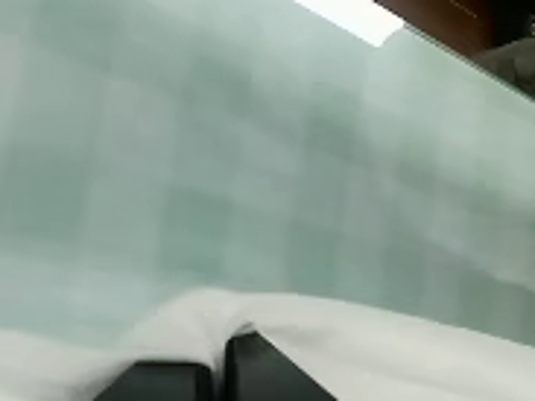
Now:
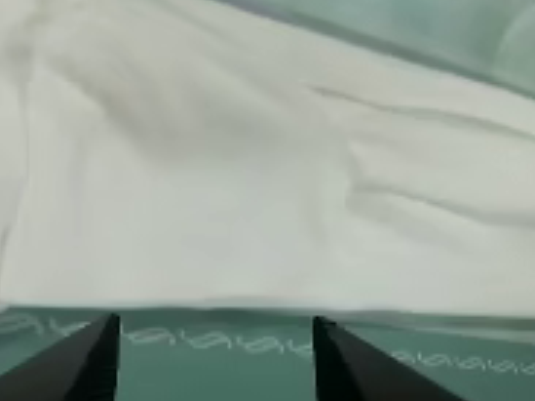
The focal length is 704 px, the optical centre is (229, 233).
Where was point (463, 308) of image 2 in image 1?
out of view
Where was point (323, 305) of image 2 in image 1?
out of view
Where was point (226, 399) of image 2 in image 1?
out of view
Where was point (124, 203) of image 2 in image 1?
out of view
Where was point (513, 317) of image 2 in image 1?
out of view
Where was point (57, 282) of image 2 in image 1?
out of view
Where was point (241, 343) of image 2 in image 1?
out of view
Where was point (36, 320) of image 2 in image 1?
out of view
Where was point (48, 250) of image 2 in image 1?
out of view
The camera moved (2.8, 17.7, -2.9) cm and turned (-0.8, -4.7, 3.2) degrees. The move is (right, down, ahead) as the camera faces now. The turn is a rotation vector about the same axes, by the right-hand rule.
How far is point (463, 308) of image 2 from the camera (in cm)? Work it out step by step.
In image 1: out of view, so can't triangulate
Estimated depth: about 47.0 cm
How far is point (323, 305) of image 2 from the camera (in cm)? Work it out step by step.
In image 1: out of view, so can't triangulate
Estimated depth: about 40.8 cm
